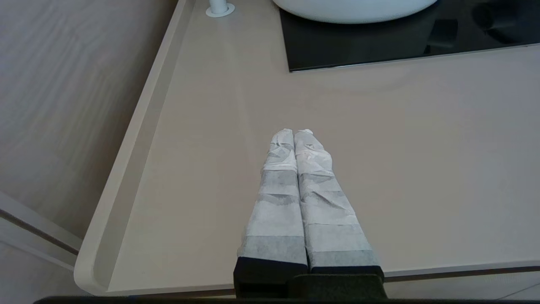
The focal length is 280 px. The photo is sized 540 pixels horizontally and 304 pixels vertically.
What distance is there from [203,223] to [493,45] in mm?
435

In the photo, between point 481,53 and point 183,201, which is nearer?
point 183,201

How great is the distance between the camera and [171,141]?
0.331 metres

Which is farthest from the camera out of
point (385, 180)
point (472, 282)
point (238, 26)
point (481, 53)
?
point (238, 26)

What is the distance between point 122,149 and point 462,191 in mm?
346

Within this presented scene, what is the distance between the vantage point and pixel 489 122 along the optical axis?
0.295 meters

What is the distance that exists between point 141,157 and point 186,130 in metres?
0.061

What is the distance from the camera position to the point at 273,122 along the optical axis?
12.98 inches

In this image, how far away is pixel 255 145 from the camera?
0.311 meters

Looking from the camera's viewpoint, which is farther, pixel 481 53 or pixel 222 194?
pixel 481 53

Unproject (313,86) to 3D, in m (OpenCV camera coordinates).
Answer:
(0.056, -0.091, 0.363)

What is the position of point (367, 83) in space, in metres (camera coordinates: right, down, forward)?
(0.125, -0.092, 0.354)

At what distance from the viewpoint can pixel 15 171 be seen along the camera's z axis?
232mm

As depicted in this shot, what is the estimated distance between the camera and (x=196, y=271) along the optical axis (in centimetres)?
23.3

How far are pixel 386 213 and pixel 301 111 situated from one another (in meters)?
0.153

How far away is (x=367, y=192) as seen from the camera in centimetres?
26.1

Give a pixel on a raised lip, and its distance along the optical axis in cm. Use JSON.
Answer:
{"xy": [123, 166], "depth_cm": 28.8}

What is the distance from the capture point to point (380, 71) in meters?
0.366
